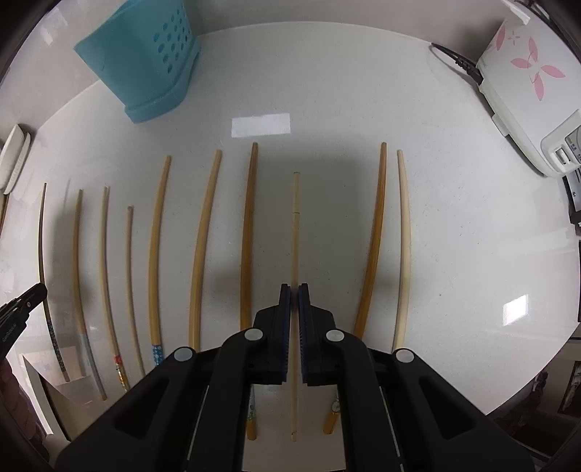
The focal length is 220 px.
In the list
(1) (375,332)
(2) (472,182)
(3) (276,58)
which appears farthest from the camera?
(3) (276,58)

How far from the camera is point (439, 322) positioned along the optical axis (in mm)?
143

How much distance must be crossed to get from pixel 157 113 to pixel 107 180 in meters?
0.090

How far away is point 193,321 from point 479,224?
26.1 centimetres

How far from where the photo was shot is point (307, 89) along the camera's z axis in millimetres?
188

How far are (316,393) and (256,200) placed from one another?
150 millimetres

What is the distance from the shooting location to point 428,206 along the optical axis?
0.534 feet

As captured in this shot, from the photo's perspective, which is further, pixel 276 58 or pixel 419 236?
pixel 276 58

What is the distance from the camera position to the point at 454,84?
20.0cm

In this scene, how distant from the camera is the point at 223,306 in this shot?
14.7 centimetres

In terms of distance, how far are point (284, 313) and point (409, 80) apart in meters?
0.283

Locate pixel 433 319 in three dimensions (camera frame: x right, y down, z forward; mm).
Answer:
(109, 65, 144)

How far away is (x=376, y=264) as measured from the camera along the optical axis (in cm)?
15.2

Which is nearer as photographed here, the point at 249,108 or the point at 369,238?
the point at 369,238

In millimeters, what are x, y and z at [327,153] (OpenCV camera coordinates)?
(25, -67, 172)

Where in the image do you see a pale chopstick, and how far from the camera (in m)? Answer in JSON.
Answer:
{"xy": [295, 232], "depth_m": 0.158}

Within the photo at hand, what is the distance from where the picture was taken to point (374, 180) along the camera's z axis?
0.548ft

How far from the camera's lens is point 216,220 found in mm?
160
